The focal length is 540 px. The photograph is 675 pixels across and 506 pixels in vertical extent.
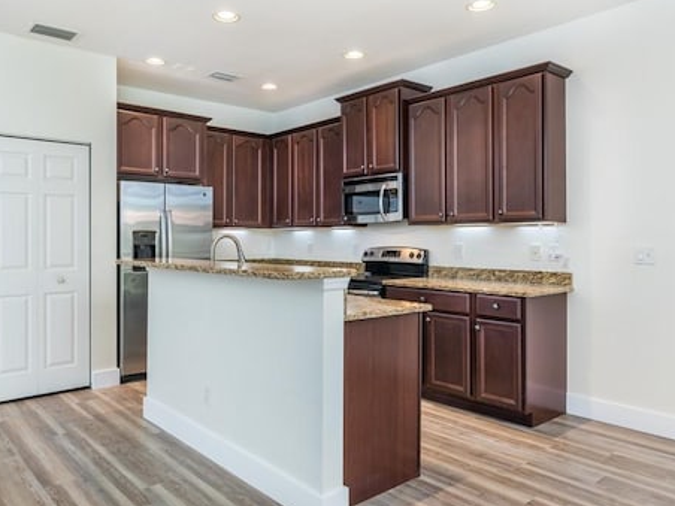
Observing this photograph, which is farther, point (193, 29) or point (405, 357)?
point (193, 29)

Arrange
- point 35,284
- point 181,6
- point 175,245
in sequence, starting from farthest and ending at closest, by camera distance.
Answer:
point 175,245 > point 35,284 > point 181,6

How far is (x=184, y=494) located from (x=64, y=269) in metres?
2.50

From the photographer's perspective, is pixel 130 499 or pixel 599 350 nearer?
pixel 130 499

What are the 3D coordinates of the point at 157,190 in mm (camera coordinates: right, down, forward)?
(-1703, -593, 4931)

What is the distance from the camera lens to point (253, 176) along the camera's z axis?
626cm

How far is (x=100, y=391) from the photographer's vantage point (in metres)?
4.41

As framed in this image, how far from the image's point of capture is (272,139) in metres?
6.37

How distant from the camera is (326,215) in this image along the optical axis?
574 cm

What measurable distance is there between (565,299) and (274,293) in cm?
243

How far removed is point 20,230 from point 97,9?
1829 millimetres

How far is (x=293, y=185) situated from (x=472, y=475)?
3.90 meters

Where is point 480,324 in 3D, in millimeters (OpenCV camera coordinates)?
(1002, 505, 3915)

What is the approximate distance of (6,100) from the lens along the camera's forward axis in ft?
13.0

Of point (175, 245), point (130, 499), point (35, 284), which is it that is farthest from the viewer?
point (175, 245)

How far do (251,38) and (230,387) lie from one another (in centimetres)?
268

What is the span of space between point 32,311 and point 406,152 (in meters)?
3.41

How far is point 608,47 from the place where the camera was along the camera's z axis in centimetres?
386

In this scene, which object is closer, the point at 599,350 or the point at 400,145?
the point at 599,350

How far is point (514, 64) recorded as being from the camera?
434cm

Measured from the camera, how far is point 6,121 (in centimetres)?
397

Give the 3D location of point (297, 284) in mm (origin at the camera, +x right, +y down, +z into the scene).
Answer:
(-192, 148, 2541)

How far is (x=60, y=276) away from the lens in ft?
14.1
